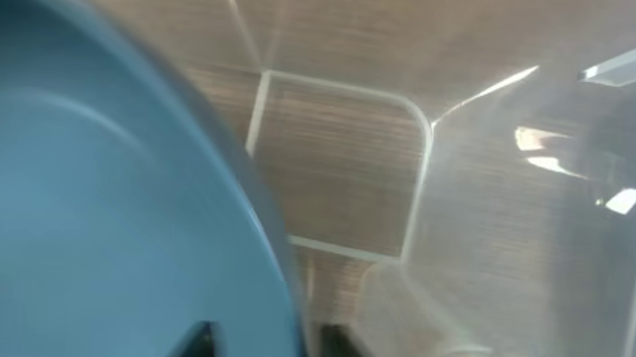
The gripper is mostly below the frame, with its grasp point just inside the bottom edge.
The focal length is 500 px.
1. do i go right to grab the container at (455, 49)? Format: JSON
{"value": true}
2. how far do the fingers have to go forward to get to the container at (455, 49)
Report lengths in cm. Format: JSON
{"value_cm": 14.6}
